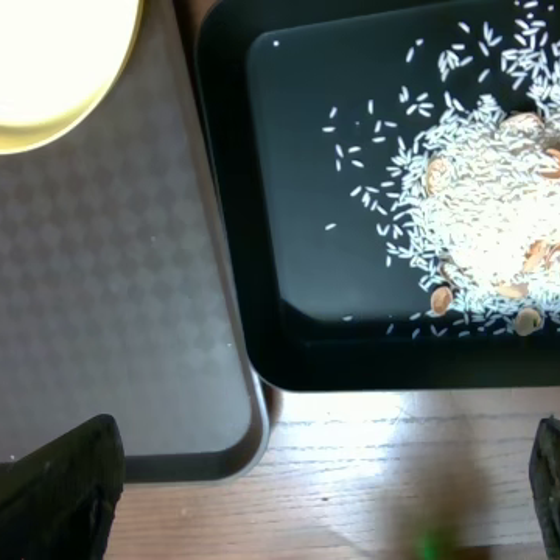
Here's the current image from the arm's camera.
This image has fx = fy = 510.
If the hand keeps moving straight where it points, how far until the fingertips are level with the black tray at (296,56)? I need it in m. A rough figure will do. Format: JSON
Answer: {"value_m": 0.20}
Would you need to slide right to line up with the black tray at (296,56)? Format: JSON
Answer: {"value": false}
